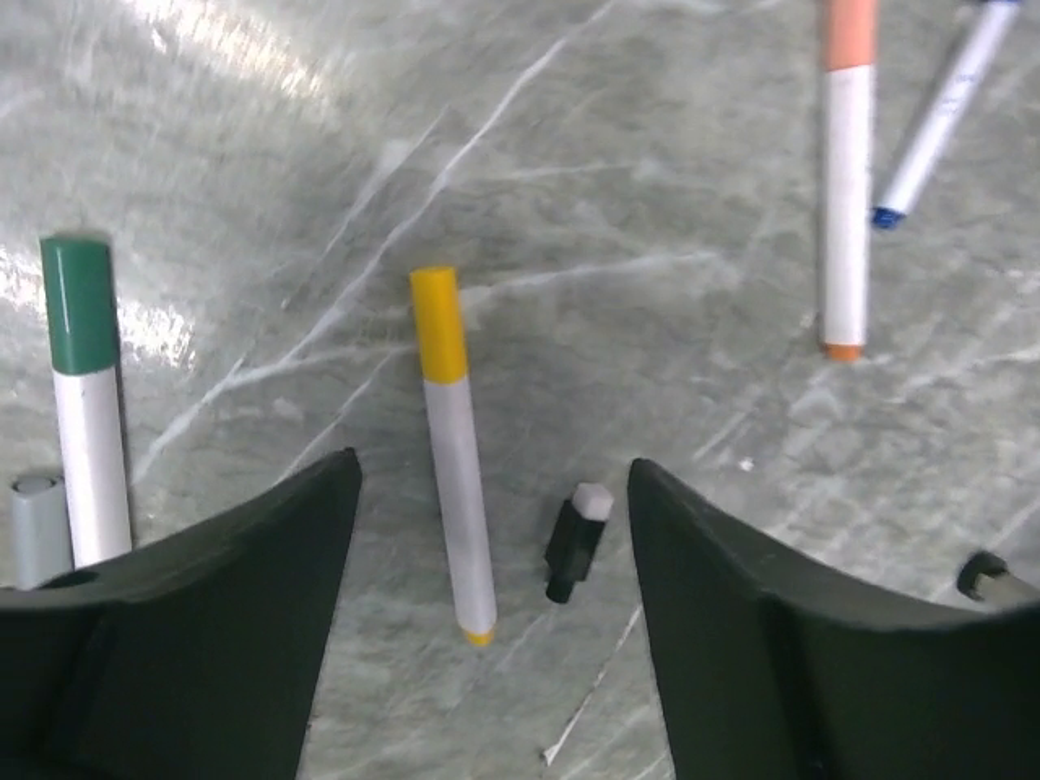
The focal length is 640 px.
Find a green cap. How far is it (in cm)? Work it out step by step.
Position in the image: (77, 301)
Edge pixels: (74, 234), (87, 373)
Size in pixels = √((87 - 74)² + (373 - 234)²) = 140 px
Physical size ≈ 3.2 cm
Depth = focal length × physical size / size in pixels = 640 × 3.2 / 140 = 14.6 cm
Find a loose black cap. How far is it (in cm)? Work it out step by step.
Position in the image: (576, 541)
Edge pixels: (552, 599), (596, 482)
Size in pixels = √((596 - 552)² + (599 - 482)²) = 125 px
Physical size ≈ 4.2 cm
Depth = focal length × physical size / size in pixels = 640 × 4.2 / 125 = 21.5 cm
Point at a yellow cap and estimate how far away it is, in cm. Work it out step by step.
Position in the image: (436, 325)
Edge pixels: (431, 266), (447, 384)
Size in pixels = √((447 - 431)² + (384 - 266)²) = 119 px
Physical size ≈ 3.2 cm
Depth = focal length × physical size / size in pixels = 640 × 3.2 / 119 = 17.2 cm
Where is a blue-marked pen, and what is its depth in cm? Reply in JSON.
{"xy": [951, 98], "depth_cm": 19.8}
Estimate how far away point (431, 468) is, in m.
0.193
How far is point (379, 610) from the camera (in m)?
0.204
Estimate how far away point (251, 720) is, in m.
0.092
